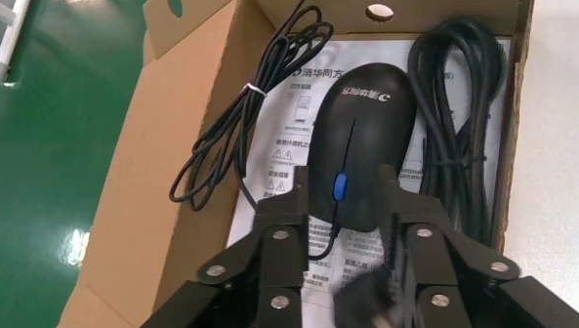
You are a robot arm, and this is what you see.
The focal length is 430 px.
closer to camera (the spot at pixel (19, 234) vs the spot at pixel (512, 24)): The spot at pixel (512, 24).
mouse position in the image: (361, 136)
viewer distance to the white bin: Can't see any white bin.
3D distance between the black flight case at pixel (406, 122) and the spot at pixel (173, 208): No black flight case visible.
